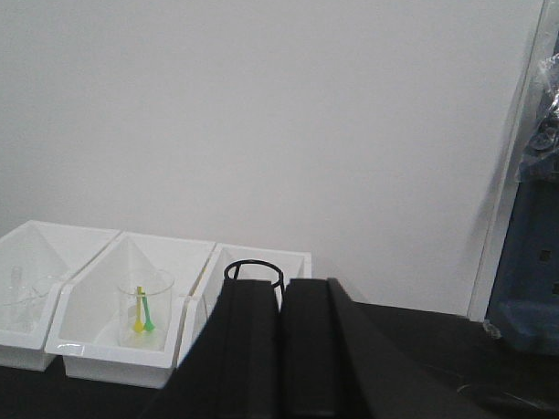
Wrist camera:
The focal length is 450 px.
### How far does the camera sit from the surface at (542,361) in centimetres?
69.6

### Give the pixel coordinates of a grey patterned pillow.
not found

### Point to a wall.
(263,106)

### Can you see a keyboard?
no

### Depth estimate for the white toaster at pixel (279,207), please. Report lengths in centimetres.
no white toaster in view

